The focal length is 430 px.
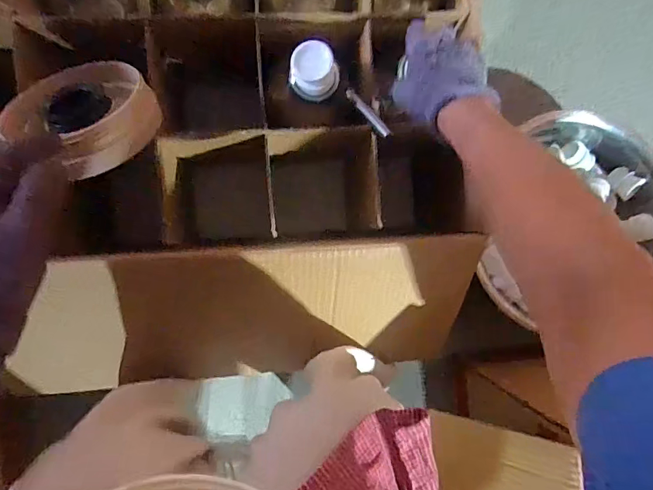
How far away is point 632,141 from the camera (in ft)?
2.288

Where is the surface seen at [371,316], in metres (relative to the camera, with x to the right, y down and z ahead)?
(0.059, 0.093, 0.559)

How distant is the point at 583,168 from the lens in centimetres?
70.8

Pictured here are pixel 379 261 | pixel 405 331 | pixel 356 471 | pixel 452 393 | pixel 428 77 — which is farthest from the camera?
pixel 452 393

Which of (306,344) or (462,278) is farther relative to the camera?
(306,344)

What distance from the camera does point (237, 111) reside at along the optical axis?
0.629m

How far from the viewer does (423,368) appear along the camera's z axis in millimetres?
752

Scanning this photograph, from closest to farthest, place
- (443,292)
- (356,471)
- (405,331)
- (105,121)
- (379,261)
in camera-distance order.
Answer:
(356,471) < (105,121) < (379,261) < (443,292) < (405,331)

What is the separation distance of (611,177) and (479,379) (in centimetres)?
39.6

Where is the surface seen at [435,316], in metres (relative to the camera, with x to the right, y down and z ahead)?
(0.144, 0.094, 0.566)

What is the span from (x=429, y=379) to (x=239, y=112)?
0.541 meters

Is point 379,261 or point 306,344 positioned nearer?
point 379,261

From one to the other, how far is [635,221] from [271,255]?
2.039 ft

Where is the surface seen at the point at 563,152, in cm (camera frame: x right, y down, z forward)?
(38.8, -15.1, 70.3)

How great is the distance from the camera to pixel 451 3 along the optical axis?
0.524m

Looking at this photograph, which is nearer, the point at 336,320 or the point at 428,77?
the point at 428,77

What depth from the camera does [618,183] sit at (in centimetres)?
69.9

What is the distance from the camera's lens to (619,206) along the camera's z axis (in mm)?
719

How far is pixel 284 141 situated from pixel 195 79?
16.2 cm

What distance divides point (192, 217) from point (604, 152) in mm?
677

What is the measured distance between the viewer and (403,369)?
2.501 ft

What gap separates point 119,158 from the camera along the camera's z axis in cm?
37.3

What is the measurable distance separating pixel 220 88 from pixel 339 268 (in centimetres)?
32.4
